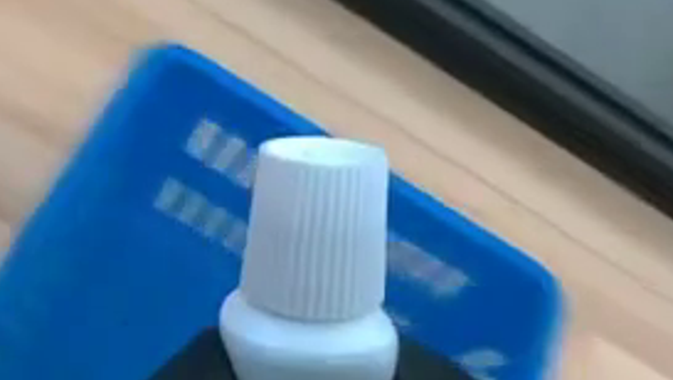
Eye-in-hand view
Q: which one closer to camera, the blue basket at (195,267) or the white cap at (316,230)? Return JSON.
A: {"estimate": "white cap"}
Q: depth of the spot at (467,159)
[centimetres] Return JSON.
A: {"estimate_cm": 28.5}
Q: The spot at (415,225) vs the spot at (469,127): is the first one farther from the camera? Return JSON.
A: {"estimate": false}
